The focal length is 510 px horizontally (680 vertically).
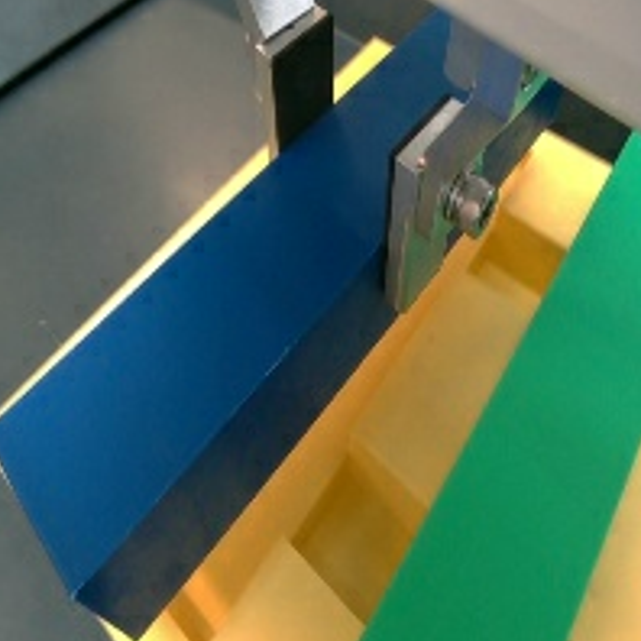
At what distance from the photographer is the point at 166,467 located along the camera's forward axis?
0.11 meters

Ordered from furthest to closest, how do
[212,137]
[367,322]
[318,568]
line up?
[212,137]
[318,568]
[367,322]

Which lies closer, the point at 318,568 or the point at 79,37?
the point at 318,568

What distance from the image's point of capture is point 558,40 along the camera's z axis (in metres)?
0.06

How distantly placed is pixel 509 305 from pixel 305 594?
0.347 ft

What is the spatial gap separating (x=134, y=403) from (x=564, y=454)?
10.7 centimetres

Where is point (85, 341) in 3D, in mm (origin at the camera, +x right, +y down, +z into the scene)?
(-58, 4, 125)

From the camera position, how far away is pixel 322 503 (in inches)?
6.72

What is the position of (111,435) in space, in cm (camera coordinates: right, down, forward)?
(-4.7, 1.9, 11.3)

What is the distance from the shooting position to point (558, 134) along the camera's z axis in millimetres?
294

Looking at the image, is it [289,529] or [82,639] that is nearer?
[289,529]

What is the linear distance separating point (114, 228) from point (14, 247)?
5.6cm

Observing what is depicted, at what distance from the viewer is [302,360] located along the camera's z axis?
129mm

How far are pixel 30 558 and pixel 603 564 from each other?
21.0 centimetres

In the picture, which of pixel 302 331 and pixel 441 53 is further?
pixel 441 53

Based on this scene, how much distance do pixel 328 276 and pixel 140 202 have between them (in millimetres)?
202

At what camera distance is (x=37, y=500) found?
0.351 feet

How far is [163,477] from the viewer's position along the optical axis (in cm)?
10.8

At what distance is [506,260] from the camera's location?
22.2cm

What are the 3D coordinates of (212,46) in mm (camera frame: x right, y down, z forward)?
(-79, -150, 370)

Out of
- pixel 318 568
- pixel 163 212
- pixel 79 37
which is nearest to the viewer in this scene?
pixel 318 568

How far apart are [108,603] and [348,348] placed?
0.255ft

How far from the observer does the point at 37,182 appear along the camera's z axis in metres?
0.31
